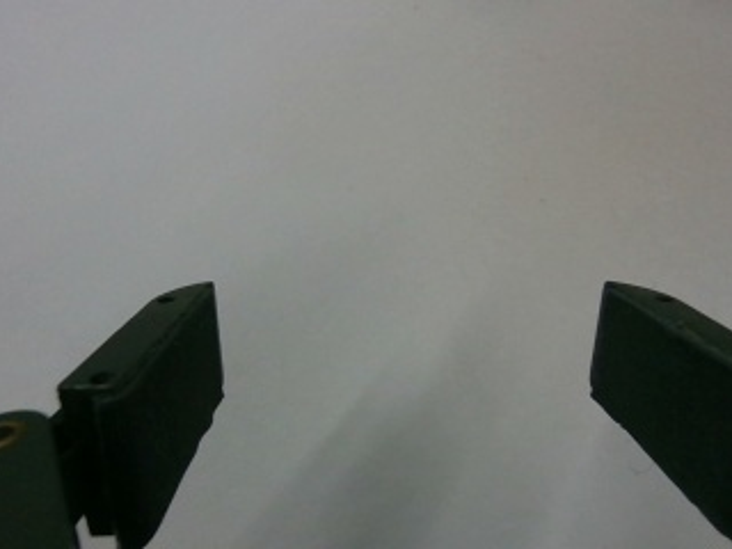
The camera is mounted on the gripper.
Depth reading at the surface at column 42, row 88? Report lengths in meters. Roughly is fine. Reply in plain English.
=> 0.26 m from the camera.
Estimate the true distance between the surface at column 218, row 186 and the surface at column 518, row 117. Report lengths in meters. Roughly is fine. Reply in plain English.
=> Straight line: 0.14 m.
Let me know the depth of the surface at column 714, row 369. Report lengths in meters. Roughly is fine. Reply in plain English.
=> Roughly 0.07 m from the viewpoint.
Estimate how far from the lens the surface at column 712, row 67 is. Report lengths in meters. Roughly is fine. Reply in plain English.
=> Depth: 0.24 m.
Which one is more in the foreground, the surface at column 669, row 74 or the surface at column 218, row 186? Reply in plain English.
=> The surface at column 218, row 186.
Tell me if the surface at column 383, row 291 is beyond 0.14 m from the camera.
=> yes
the depth at the surface at column 518, row 117? Report lengths in meters. Roughly is fine. Reply in plain English.
=> It's about 0.23 m away.
